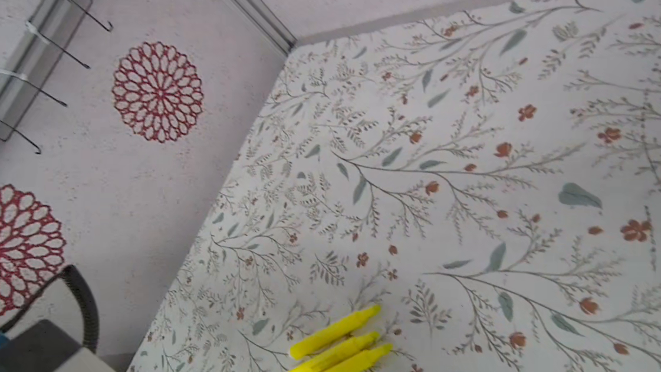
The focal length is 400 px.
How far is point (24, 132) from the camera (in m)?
0.643
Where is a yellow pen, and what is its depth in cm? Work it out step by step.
Position in the image: (310, 344)
Opposite edges: (290, 355), (380, 308)
Size in pixels = sqrt((380 - 290)^2 + (355 - 308)^2) = 102 px
Real size: about 11.5 cm
Distance = focal length * real size / size in pixels = 400 * 11.5 / 102 = 45.1 cm
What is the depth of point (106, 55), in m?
0.690
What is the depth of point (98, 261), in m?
0.749
